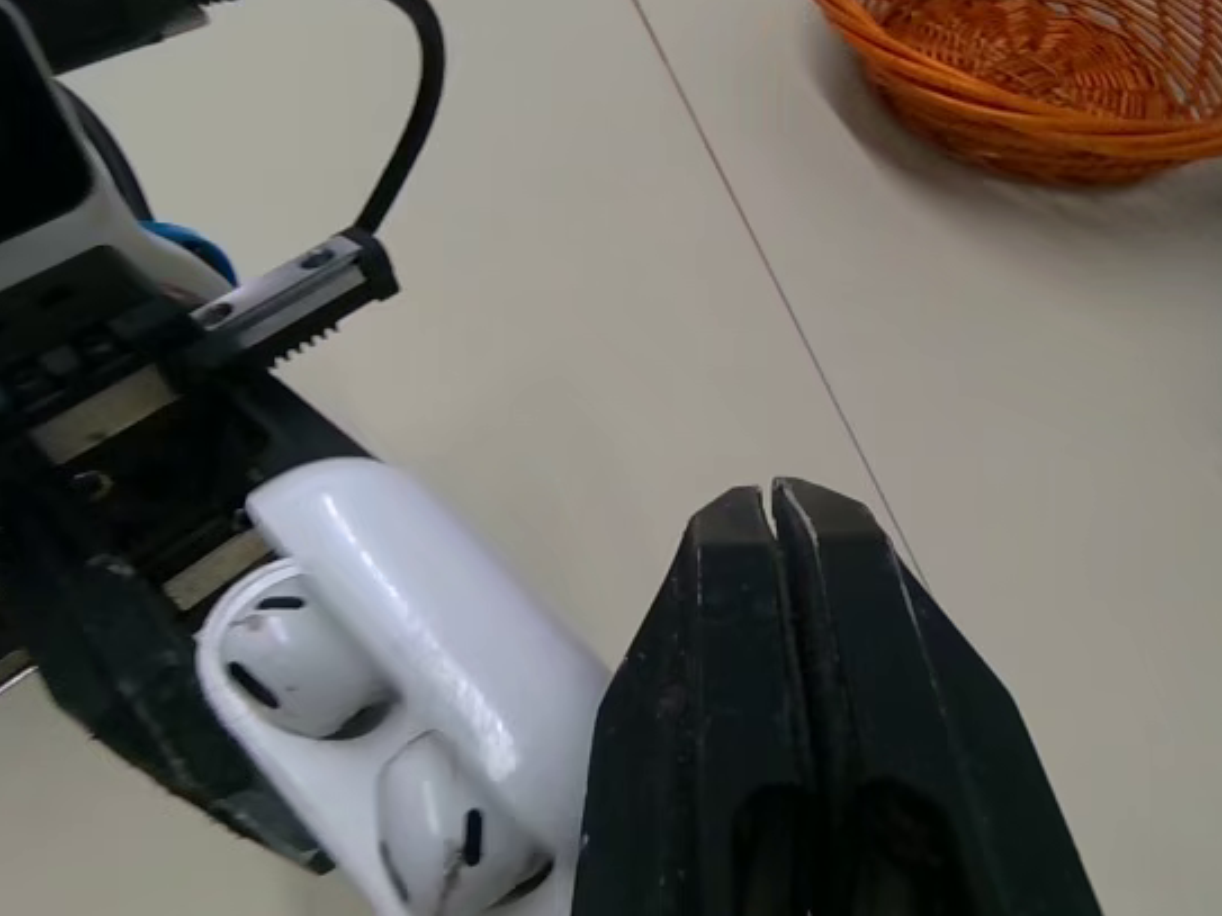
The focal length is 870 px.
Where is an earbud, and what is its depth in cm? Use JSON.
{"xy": [457, 858], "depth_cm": 8.5}
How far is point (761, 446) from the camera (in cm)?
35.9
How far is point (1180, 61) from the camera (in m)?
0.530
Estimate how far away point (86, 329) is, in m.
0.141
